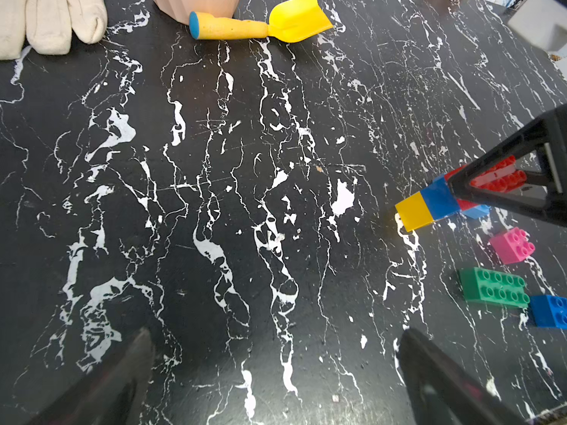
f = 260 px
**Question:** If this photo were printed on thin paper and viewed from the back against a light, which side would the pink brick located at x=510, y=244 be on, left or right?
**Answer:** left

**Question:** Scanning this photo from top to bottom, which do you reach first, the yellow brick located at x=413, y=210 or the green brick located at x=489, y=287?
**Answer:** the yellow brick

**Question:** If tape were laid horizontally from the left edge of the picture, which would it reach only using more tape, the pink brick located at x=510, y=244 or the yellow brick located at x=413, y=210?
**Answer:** the pink brick

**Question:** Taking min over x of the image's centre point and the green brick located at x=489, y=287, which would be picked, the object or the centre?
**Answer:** the centre

